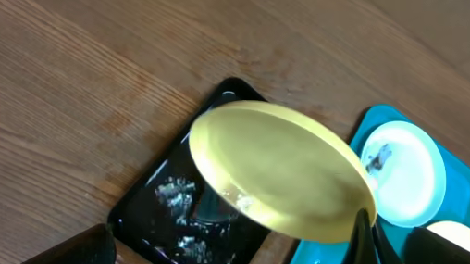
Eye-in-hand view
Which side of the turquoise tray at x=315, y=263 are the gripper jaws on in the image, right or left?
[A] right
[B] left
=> [B] left
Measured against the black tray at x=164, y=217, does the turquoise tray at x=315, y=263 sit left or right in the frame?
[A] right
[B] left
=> [A] right
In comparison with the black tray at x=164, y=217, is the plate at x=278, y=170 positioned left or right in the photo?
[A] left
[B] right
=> [B] right
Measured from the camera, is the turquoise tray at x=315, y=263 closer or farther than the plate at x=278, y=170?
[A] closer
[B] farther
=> [B] farther
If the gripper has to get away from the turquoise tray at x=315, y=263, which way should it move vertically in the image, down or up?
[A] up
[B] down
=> [A] up
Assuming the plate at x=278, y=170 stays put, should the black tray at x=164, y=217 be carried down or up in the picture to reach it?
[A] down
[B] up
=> [B] up
